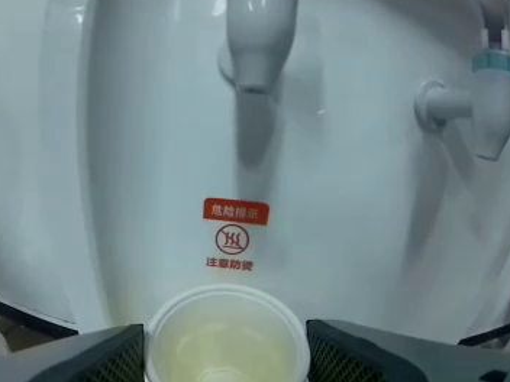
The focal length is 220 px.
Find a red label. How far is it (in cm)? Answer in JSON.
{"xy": [218, 210], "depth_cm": 11.1}
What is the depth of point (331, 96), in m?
0.090
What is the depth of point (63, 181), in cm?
8.3
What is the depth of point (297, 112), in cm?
9.4
